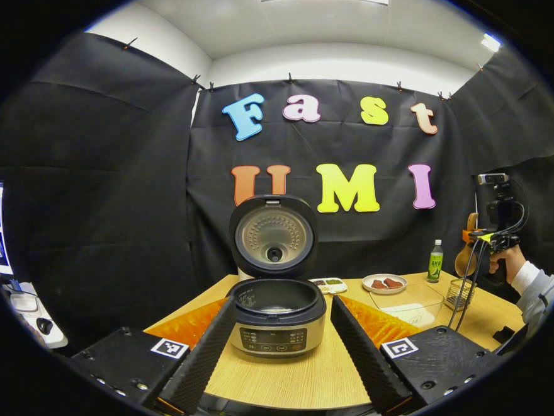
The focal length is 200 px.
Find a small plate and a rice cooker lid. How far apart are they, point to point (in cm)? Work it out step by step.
Small plate: pixel (382, 277), depth: about 80.7 cm
Rice cooker lid: pixel (273, 233), depth: about 49.3 cm
Offset in the image plane: about 54.1 cm
Depth offset = 80.7 - 49.3 = 31.4 cm
Distance = sqrt(offset in the image plane^2 + depth offset^2) = sqrt(54.1^2 + 31.4^2) = 62.6 cm
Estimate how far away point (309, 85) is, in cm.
103.9
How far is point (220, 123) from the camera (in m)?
1.049
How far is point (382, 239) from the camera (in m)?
1.010
